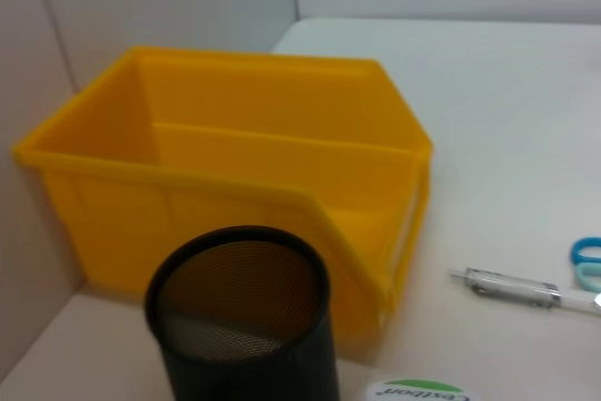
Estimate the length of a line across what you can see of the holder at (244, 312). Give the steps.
True span ≈ 8.0 cm
Edges: (145, 313), (330, 313)
Span in the image = 330 - 145 = 185 px
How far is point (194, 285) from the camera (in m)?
0.33
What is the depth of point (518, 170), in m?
0.51
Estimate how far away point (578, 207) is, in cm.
46.6
